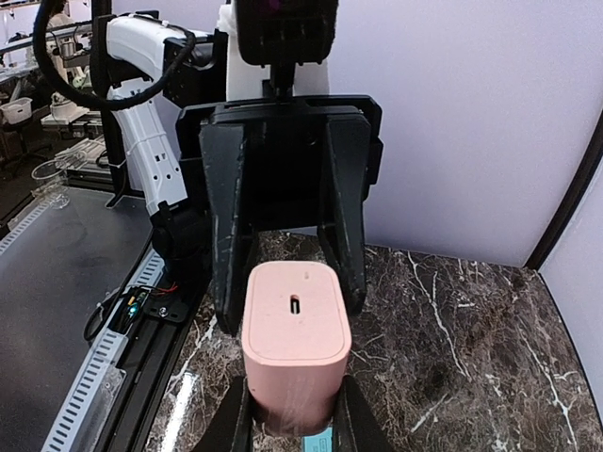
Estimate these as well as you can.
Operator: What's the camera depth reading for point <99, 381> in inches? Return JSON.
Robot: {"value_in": 13.4}
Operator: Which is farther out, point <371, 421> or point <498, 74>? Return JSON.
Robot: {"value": "point <498, 74>"}
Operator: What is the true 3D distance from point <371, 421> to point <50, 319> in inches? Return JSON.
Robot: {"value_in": 20.8}
